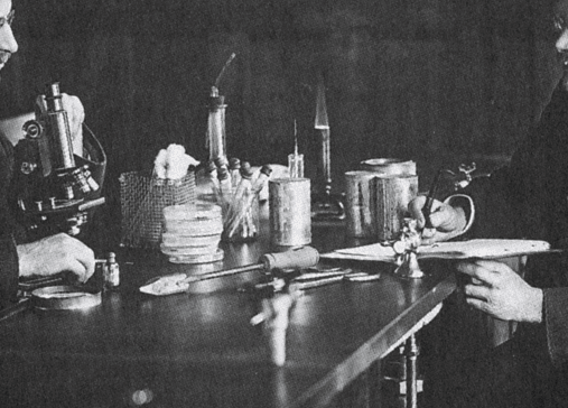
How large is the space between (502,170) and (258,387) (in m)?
1.54

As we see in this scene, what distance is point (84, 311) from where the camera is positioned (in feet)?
5.88

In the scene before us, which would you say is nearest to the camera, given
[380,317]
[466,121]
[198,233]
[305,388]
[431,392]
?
[305,388]

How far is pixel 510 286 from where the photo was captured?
2067mm

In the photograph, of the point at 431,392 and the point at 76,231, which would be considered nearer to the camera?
the point at 76,231

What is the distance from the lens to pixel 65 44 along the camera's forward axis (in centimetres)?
426

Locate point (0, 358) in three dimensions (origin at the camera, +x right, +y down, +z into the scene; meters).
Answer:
(-0.37, 0.20, 1.54)

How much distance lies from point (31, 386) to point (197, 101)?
2872 millimetres

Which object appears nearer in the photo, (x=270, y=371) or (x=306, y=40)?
(x=270, y=371)

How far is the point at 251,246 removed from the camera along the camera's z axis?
2380 mm

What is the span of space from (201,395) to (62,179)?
0.90 metres

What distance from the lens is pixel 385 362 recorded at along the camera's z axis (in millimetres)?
2270

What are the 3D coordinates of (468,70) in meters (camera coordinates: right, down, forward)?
(0.63, -0.45, 3.96)

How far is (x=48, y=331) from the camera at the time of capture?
167 cm

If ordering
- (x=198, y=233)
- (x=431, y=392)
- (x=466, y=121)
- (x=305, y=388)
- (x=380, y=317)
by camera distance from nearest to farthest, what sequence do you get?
(x=305, y=388) < (x=380, y=317) < (x=198, y=233) < (x=431, y=392) < (x=466, y=121)

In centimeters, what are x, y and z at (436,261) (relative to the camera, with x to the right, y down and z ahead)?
(28, 11, 215)

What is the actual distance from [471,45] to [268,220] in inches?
62.7

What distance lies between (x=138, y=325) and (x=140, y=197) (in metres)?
0.67

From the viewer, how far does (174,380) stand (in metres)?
1.39

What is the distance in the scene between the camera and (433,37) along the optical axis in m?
3.99

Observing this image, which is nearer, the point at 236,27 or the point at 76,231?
the point at 76,231

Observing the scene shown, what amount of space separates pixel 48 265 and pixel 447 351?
3.27 feet

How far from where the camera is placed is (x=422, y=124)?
13.2 ft
